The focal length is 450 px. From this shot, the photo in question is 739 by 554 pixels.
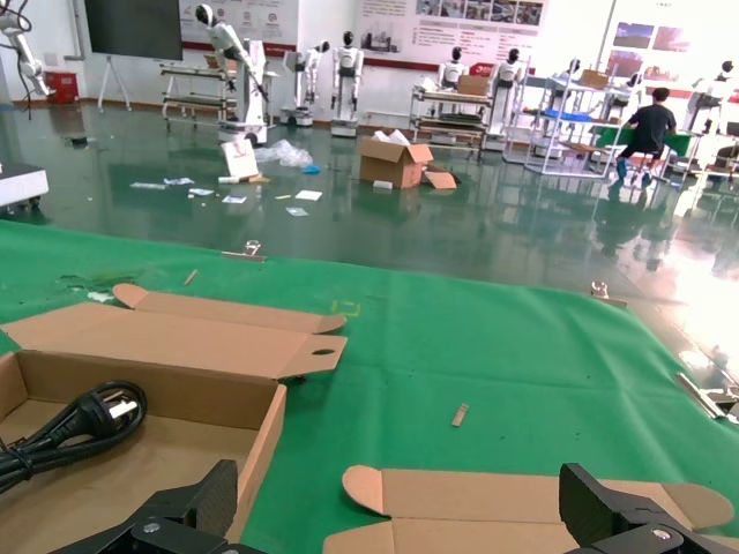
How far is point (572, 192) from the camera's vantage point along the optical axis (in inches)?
176.13

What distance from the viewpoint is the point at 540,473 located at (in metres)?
0.384

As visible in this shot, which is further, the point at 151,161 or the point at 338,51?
the point at 338,51

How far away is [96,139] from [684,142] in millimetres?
6321

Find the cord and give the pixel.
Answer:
(71, 426)

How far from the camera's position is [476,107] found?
18.896 ft

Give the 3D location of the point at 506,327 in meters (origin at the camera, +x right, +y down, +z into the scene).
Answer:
(0.182, 0.064, 0.614)

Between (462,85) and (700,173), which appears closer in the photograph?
(700,173)

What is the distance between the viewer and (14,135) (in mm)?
4558

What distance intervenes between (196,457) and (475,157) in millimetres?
5648

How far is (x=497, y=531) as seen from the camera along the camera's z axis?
12.76 inches

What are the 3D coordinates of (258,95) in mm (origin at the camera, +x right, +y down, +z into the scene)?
(-1348, -2192, 5334)

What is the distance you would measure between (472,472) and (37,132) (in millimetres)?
5928

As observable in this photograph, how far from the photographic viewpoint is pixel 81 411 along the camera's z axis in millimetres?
338

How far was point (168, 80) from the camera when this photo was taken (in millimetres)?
6028

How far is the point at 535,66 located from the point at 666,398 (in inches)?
231.04

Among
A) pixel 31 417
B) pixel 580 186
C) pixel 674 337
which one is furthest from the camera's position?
pixel 580 186

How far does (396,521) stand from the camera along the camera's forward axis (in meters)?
0.327
